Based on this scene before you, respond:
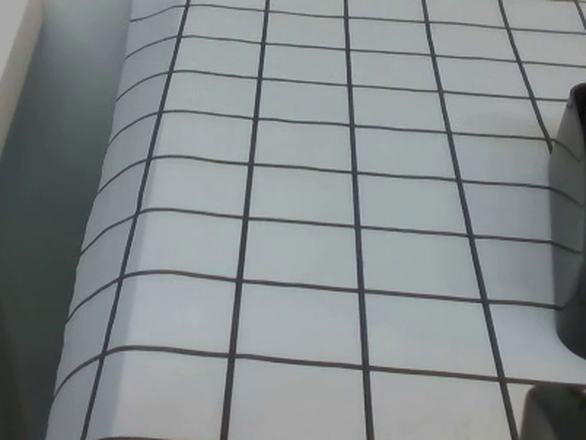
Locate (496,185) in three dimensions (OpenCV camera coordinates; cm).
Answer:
(10.3, -1.7, 45.3)

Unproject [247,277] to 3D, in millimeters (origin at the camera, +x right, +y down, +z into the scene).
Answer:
(-20, 25, 384)

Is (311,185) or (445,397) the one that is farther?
(311,185)

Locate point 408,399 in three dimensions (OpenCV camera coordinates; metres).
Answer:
(0.044, 0.068, 0.336)

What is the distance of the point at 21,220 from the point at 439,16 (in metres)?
0.410

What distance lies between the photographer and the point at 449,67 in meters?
0.550

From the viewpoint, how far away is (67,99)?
705 mm

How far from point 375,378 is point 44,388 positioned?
0.667m

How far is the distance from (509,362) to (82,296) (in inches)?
7.38

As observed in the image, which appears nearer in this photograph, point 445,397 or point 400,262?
point 445,397

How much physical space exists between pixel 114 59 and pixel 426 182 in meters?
0.327

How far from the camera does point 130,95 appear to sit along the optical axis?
1.726ft

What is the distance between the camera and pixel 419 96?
20.47 inches

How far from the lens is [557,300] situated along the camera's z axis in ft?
1.250

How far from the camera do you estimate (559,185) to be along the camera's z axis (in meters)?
0.439

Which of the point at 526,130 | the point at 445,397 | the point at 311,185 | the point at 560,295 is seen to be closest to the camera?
the point at 445,397

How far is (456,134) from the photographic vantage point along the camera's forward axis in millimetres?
489

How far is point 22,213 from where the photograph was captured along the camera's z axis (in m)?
0.779

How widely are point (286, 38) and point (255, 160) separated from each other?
0.143 m

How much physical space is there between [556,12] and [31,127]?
1.361 feet

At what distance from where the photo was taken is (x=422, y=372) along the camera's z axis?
13.69 inches

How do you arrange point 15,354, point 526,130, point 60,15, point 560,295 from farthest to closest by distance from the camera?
point 15,354 > point 60,15 > point 526,130 > point 560,295

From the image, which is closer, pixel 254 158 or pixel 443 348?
pixel 443 348
